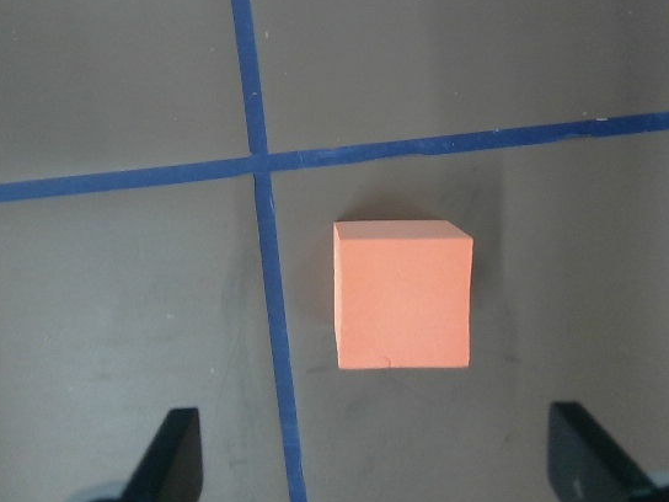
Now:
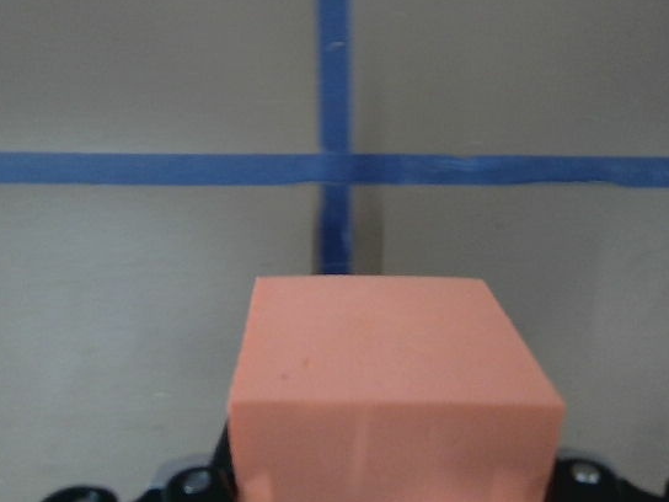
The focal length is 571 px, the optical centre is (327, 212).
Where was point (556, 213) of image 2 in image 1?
[395, 176]
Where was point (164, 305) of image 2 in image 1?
[169, 258]
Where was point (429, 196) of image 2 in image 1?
[318, 174]
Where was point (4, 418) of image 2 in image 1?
[76, 344]
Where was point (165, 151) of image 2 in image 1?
[162, 165]
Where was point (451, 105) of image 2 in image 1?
[323, 120]
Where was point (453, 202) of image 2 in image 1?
[333, 176]
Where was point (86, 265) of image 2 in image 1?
[121, 238]
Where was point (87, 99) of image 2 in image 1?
[115, 139]
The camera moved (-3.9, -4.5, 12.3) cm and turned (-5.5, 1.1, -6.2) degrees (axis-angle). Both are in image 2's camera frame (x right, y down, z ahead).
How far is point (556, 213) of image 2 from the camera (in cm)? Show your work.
In image 1: (395, 176)
Lens distortion: small
Without the rotation = (395, 176) rotated by (5.5, -1.1, 6.2) degrees = (391, 128)
Parallax in x = 391 - 556 = -165 px
Pixels from centre = 391 - 327 = 64 px
Depth = (focal length * move right - pixels from centre * move ahead) / parallax = (571 * (-3.9) - 64 * 12.3) / (-165) = (-2226.9 - 787.2) / (-165) = -3014.1 / (-165) = 18.3 cm
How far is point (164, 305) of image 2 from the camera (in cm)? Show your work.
In image 1: (169, 258)
Lens distortion: small
Without the rotation = (169, 258) rotated by (5.5, -1.1, 6.2) degrees = (156, 185)
Parallax in y = 185 - 305 = -120 px
Pixels from centre = 185 - 212 = -27 px
Depth = (focal length * move down - pixels from centre * move ahead) / parallax = (571 * (-4.5) - (-27) * 12.3) / (-120) = (-2569.5 - (-332.1)) / (-120) = -2237.4 / (-120) = 18.6 cm
